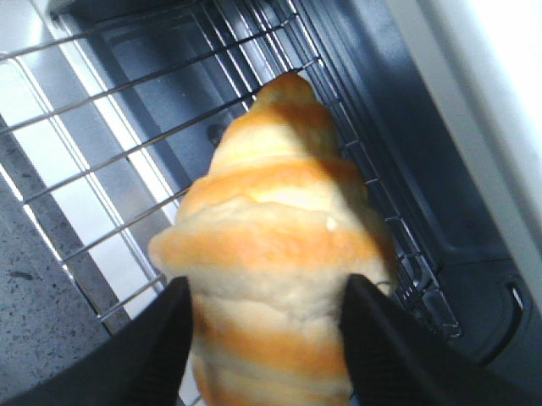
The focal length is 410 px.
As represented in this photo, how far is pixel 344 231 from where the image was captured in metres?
0.12

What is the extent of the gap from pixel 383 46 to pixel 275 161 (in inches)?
7.54

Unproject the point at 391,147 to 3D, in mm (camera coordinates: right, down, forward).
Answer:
(85, -34, 301)

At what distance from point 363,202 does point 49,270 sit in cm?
15.5

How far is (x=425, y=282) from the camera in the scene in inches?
11.75

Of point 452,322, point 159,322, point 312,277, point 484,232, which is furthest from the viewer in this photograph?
point 484,232

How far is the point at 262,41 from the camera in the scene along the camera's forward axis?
0.27 m

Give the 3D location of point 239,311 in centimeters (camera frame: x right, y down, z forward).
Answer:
(-0.9, 3.1, 11.0)

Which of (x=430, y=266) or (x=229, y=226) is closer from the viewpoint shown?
(x=229, y=226)

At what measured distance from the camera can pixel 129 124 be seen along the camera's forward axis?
19.6 cm

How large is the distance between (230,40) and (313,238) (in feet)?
0.59

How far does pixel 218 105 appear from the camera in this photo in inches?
9.26

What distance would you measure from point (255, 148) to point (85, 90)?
10.3 cm

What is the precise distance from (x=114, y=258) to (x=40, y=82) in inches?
3.20

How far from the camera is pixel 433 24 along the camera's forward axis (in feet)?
0.25

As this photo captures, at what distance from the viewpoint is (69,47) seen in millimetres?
186

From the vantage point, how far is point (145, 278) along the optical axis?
0.619ft

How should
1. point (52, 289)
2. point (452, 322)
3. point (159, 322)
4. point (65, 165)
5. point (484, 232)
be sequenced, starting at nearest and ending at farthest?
point (159, 322)
point (65, 165)
point (52, 289)
point (452, 322)
point (484, 232)

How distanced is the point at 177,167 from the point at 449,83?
15.2 centimetres

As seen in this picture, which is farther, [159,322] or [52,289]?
[52,289]

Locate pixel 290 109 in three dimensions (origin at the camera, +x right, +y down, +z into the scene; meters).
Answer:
(0.005, -0.028, 0.137)

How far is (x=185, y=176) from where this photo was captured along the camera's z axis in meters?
0.21

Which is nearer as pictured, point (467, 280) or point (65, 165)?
point (65, 165)
